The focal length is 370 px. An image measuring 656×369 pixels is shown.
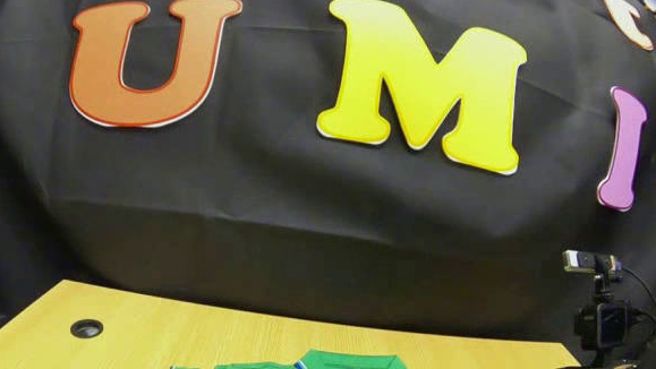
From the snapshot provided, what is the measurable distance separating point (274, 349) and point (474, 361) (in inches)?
13.31

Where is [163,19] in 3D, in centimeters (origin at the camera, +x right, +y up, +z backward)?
(-25.0, 34.7, -52.8)

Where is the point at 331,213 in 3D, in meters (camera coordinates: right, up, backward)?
(0.005, -0.050, -0.556)

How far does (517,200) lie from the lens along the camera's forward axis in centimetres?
58.1

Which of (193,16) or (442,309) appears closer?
(193,16)

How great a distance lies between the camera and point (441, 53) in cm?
55.3

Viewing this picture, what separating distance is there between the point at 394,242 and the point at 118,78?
0.55 meters

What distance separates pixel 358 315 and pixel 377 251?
0.453 feet

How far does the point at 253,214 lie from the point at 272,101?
20.3 cm

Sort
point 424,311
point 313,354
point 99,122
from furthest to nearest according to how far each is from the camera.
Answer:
point 424,311 → point 99,122 → point 313,354

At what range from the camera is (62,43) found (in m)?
0.50

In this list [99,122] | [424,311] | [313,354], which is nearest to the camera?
[313,354]

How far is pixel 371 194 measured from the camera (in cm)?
55.7

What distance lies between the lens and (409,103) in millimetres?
553

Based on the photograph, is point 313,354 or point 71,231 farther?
point 71,231

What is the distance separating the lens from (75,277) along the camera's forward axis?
54.3 cm

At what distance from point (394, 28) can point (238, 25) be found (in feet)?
0.81

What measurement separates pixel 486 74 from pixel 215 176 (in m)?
0.49

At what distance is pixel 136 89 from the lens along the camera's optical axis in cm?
52.3

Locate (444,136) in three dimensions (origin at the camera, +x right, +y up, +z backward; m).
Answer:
(0.186, 0.095, -0.560)

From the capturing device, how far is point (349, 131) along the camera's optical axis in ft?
1.81

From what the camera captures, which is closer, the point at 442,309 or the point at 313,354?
the point at 313,354

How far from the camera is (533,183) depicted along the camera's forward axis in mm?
573
